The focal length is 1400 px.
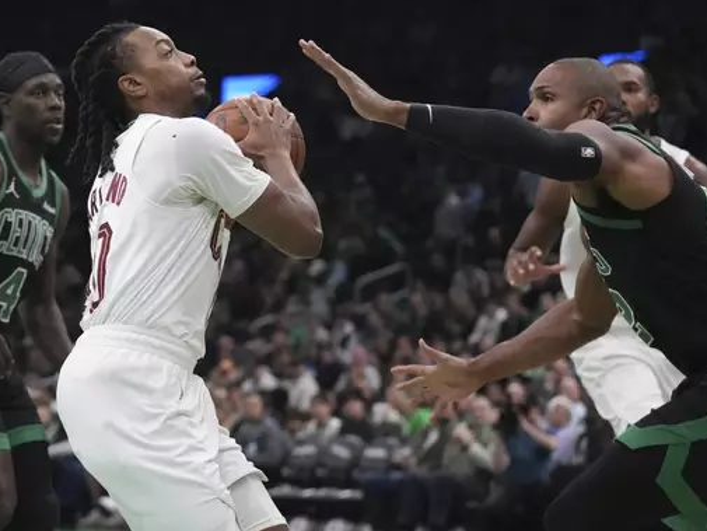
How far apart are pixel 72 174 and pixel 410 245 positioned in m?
4.80

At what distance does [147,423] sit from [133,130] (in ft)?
2.67

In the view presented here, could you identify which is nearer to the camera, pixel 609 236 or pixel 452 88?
pixel 609 236

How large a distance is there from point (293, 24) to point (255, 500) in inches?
638

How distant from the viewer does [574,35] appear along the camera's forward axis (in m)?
16.9

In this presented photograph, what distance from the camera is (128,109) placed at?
3981mm

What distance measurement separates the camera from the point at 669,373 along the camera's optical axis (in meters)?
5.77

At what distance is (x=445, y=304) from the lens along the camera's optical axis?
1395 centimetres

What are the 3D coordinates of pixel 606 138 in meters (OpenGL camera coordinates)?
(0.67, 0.33, -3.68)

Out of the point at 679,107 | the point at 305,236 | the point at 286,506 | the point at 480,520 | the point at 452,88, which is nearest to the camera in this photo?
the point at 305,236

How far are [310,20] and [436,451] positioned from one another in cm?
1014

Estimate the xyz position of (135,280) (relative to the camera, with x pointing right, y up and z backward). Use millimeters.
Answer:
(-556, -39, -3545)

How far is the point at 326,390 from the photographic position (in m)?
13.2

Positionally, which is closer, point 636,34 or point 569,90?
point 569,90

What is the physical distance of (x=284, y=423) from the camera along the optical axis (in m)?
12.6

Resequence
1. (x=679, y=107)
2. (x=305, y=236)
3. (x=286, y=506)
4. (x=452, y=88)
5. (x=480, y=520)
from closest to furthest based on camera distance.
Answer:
(x=305, y=236) < (x=480, y=520) < (x=286, y=506) < (x=679, y=107) < (x=452, y=88)

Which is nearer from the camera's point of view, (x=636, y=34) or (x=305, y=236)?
(x=305, y=236)

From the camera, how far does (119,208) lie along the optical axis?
3.64 m

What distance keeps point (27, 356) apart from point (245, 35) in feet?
22.2

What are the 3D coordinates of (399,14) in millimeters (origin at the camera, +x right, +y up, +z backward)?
(625, 3390, -18891)

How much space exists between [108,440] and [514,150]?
1.24 metres

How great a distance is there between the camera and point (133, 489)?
3415 millimetres

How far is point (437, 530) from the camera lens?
983 cm
